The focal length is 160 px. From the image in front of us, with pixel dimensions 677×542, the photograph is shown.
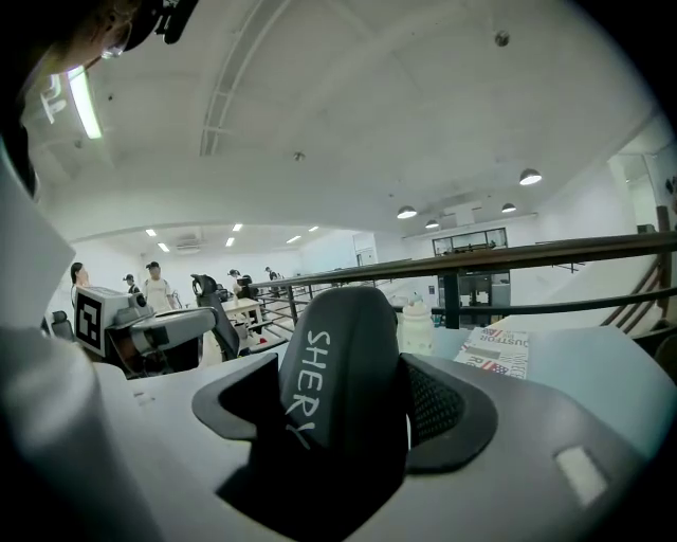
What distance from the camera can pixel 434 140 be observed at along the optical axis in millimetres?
2523

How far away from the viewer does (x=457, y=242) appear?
226.95 inches

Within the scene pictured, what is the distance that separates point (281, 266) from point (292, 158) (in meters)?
4.72

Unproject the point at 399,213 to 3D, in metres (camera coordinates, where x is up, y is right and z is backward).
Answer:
(1.587, 1.581, -3.835)

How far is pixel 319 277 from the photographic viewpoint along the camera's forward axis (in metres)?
1.17

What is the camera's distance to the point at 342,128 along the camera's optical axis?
7.578 ft

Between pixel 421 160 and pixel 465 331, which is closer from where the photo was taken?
pixel 465 331

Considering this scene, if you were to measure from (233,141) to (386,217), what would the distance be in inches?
203.17

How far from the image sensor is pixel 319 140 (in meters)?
2.54

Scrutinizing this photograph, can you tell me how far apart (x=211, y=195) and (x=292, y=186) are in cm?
165.2

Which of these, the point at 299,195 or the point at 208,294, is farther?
the point at 299,195

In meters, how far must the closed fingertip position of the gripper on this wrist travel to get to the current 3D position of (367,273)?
0.76

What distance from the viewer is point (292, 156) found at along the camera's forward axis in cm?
284.4

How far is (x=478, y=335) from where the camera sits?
1.187 feet

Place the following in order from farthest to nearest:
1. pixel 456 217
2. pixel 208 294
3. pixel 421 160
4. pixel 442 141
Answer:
pixel 456 217, pixel 421 160, pixel 442 141, pixel 208 294

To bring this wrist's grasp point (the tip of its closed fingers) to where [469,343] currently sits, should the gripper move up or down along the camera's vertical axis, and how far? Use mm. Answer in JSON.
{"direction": "down", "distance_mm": 131}

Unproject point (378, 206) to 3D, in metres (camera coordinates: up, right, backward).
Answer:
(2.340, 1.384, -5.189)

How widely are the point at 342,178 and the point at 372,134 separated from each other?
5.032 ft

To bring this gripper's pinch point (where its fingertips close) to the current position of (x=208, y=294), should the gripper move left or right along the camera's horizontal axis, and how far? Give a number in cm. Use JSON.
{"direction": "left", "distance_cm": 93.4}

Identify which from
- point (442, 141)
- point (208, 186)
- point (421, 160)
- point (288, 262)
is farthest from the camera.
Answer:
point (288, 262)

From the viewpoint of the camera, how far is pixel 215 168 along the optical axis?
6.936 ft

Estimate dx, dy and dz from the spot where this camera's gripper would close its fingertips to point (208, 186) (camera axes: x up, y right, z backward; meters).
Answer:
(1.583, -2.231, -2.023)

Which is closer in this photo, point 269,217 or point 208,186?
point 208,186

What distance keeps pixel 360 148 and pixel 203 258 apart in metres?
6.87

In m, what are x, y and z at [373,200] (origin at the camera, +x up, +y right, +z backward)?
(2.470, 1.196, -4.981)

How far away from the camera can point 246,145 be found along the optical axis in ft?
7.32

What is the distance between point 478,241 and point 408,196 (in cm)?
344.9
